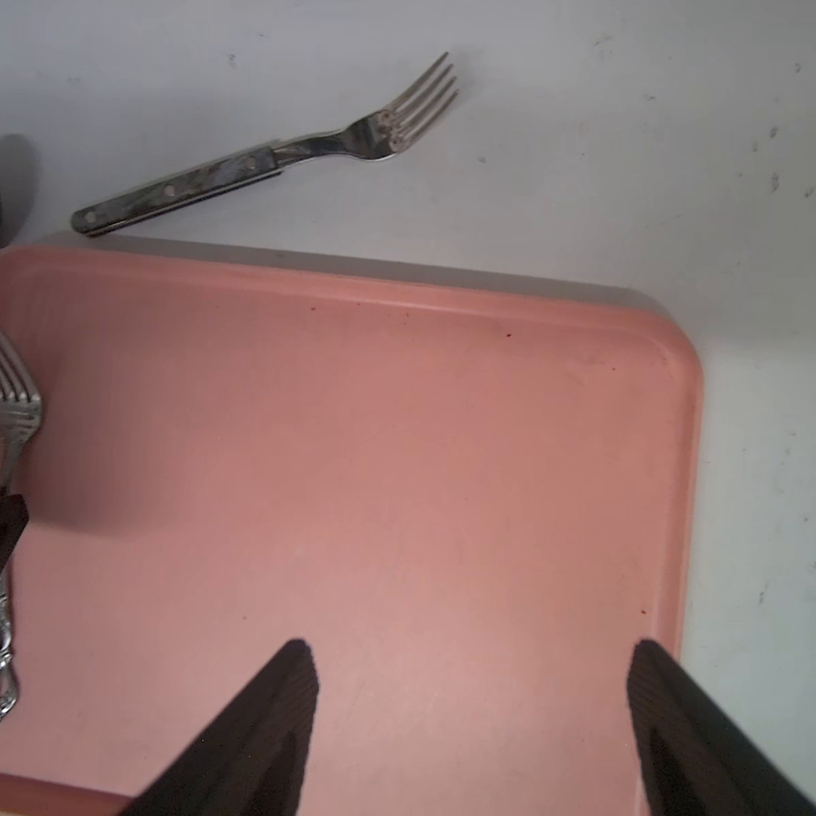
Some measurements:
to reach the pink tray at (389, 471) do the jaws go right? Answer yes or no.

no

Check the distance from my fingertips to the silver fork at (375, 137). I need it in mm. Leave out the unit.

242

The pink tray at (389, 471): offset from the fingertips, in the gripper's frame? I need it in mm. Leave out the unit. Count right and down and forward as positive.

(-42, 47, 134)

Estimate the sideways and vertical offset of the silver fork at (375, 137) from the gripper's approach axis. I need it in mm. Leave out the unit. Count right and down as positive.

(-52, -97)

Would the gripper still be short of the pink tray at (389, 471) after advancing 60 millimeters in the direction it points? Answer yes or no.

yes

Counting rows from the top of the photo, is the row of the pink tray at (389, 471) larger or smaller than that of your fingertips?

smaller

